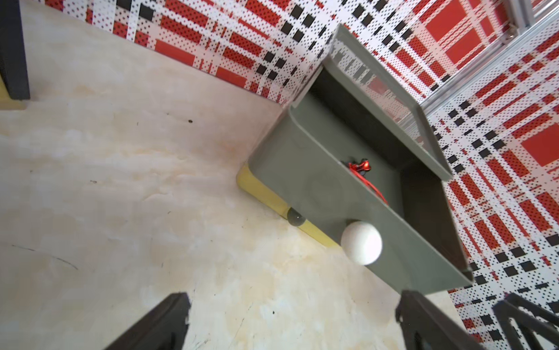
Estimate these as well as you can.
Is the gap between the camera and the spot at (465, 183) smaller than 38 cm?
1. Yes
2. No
2.
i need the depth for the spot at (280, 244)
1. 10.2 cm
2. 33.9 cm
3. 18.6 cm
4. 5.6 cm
2.
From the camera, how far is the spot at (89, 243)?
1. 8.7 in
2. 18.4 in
1.
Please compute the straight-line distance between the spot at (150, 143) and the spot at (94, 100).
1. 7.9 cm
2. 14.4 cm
1.
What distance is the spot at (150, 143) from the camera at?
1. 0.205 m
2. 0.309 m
2.
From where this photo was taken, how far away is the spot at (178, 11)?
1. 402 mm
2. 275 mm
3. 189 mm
1.
